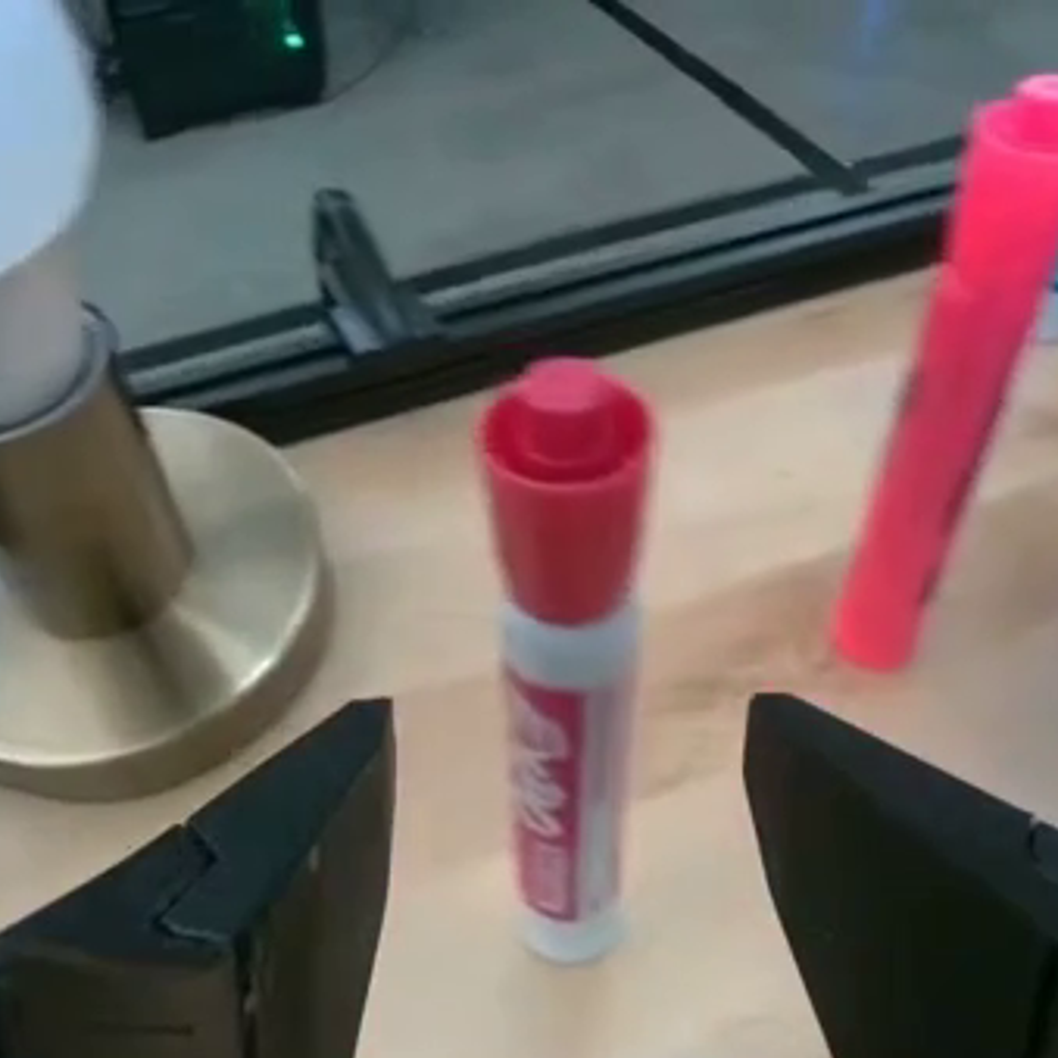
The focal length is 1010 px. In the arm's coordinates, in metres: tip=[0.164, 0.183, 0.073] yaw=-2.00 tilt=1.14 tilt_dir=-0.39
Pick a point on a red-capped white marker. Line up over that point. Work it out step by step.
Red-capped white marker: pixel (557, 675)
Where the gripper would land: (593, 1049)
Error right in the image ≈ -0.002 m
Error up in the image ≈ 0.010 m
Image right, in the arm's axes = (cos(yaw), sin(yaw)) = (cos(-2.00), sin(-2.00)) = (-0.416, -0.909)
Image up, in the arm's axes = (-sin(yaw), cos(yaw)) = (0.909, -0.416)
Move = error right × image right + error up × image up = -0.002 × (-0.416, -0.909) + 0.010 × (0.909, -0.416) = (0.010, -0.002) m
Target = tip + move = (0.164, 0.183) + (0.010, -0.002) = (0.174, 0.181) m
Length of the move = √(0.010² + (-0.002)²) = 0.010 m
Lined up before the move (within 0.02 m)? 0.010 < 0.02, so yes
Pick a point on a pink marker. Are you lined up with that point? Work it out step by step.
Pink marker: pixel (944, 372)
Where the gripper would land: (593, 1049)
Error right in the image ≈ 0.064 m
Error up in the image ≈ 0.074 m
Image right, in the arm's axes = (cos(yaw), sin(yaw)) = (cos(-2.00), sin(-2.00)) = (-0.416, -0.909)
Image up, in the arm's axes = (-sin(yaw), cos(yaw)) = (0.909, -0.416)
Move = error right × image right + error up × image up = 0.064 × (-0.416, -0.909) + 0.074 × (0.909, -0.416) = (0.041, -0.089) m
Target = tip + move = (0.164, 0.183) + (0.041, -0.089) = (0.205, 0.094) m
Length of the move = √(0.041² + (-0.089)²) = 0.098 m
Lined up (within 0.02 m)? 0.098 ≥ 0.02, so no
